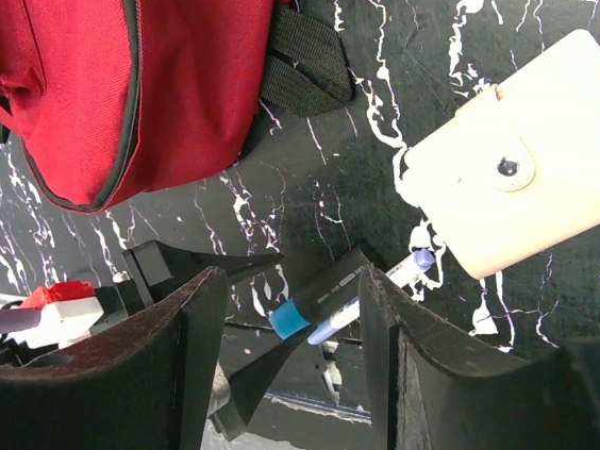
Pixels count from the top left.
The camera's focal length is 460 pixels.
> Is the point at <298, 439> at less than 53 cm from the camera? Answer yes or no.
yes
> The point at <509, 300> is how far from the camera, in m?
~0.256 m
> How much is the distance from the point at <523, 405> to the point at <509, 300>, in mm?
~238 mm
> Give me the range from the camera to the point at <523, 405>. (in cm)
~4.1 cm
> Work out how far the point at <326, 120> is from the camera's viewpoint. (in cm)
~28.1 cm
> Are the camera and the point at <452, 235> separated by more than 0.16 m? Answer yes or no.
yes
